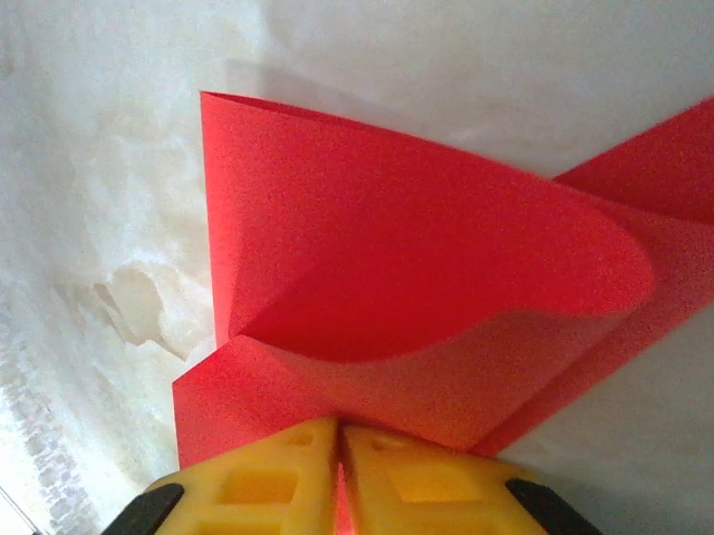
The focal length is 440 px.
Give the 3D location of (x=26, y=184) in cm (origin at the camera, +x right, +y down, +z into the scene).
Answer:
(-11.2, -3.0, 14.6)

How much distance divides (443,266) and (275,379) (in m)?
0.050

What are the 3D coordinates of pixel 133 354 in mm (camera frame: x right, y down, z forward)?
(-73, 27, 142)

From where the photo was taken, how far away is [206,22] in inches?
2.95

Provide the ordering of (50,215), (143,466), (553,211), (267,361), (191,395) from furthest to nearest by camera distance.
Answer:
(143,466) → (50,215) → (191,395) → (267,361) → (553,211)

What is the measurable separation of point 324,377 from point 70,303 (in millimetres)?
125

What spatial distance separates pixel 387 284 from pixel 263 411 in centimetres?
5.0

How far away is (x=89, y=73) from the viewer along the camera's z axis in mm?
101

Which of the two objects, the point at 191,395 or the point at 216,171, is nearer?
the point at 216,171

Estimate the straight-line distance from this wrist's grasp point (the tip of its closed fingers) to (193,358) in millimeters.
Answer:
54

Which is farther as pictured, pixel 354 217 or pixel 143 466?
pixel 143 466

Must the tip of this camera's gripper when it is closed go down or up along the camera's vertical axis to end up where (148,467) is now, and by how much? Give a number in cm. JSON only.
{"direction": "down", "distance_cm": 4.2}

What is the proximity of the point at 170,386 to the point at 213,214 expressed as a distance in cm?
7.1

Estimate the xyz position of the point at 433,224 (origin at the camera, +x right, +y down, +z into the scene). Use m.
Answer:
(0.011, -0.007, 0.062)

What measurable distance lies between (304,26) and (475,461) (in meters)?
0.072

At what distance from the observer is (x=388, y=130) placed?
6.2 centimetres

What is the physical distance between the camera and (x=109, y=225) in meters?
0.121

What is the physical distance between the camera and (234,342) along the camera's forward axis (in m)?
0.099

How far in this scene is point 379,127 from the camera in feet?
0.206

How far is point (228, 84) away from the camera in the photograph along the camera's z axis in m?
0.077

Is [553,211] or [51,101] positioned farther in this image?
[51,101]

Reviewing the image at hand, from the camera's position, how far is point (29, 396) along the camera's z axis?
251 millimetres

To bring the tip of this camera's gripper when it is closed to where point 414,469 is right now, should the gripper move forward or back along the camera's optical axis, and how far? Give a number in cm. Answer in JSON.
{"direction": "back", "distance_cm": 2.5}

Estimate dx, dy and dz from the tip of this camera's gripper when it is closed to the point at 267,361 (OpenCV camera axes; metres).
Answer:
(-0.020, -0.016, 0.001)

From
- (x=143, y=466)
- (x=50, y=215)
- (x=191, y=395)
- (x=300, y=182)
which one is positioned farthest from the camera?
(x=143, y=466)

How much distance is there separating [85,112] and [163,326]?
0.059 metres

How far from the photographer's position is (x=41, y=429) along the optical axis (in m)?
0.261
